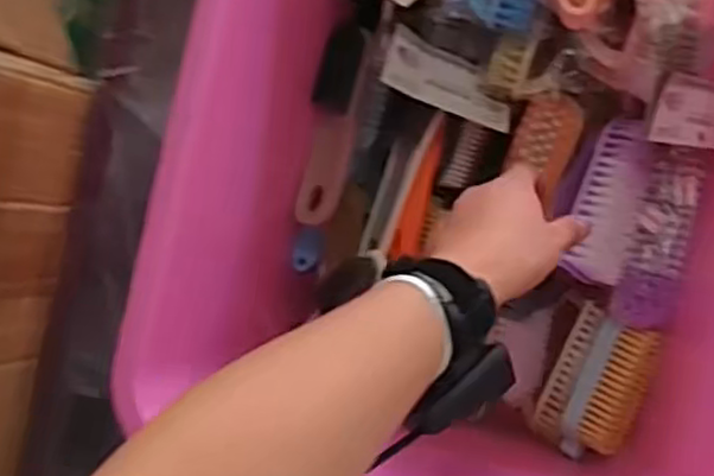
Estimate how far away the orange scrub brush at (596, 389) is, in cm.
69.7
